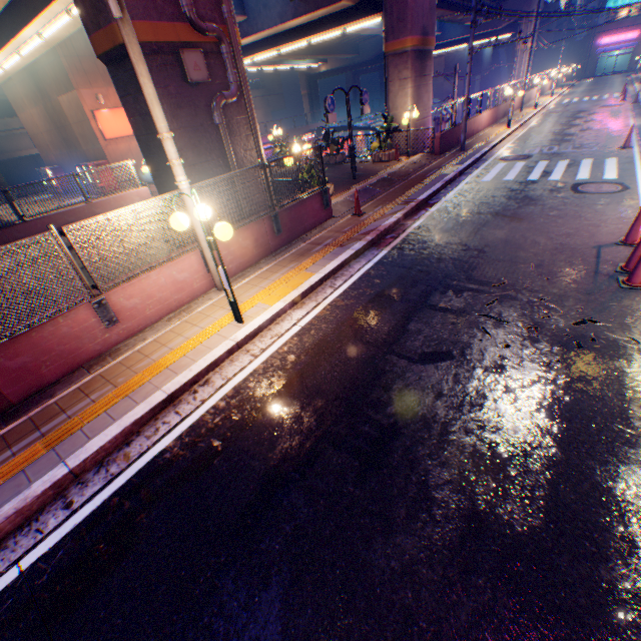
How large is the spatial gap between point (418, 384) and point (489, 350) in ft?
4.29

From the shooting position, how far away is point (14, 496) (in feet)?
12.3

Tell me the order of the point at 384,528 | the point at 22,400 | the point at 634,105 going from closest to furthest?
the point at 384,528
the point at 22,400
the point at 634,105

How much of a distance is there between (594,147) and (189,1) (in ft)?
55.0

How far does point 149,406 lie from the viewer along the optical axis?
4.65m

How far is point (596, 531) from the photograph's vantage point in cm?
281

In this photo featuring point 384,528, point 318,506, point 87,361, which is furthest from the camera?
point 87,361

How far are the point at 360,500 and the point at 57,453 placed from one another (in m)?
3.94

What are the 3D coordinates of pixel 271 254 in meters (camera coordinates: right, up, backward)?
(-1.32, 1.78, -8.72)

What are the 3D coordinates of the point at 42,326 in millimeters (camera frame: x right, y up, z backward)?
(-4417, -88, -5094)

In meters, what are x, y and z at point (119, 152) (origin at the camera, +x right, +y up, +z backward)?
(-13.38, 11.18, -21.36)

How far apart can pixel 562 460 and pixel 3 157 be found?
51291 mm

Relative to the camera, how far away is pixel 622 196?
29.7 ft

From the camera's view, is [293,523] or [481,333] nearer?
[293,523]

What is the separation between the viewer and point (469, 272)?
684 cm

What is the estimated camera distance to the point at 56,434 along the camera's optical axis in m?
4.45

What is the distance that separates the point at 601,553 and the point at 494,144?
65.3 ft

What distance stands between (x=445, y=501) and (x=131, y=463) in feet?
12.5

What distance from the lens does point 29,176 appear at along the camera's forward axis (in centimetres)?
3841

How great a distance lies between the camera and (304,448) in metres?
3.94

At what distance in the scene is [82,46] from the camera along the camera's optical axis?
18.7 metres

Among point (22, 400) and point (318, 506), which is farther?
point (22, 400)

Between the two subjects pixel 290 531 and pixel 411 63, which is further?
pixel 411 63
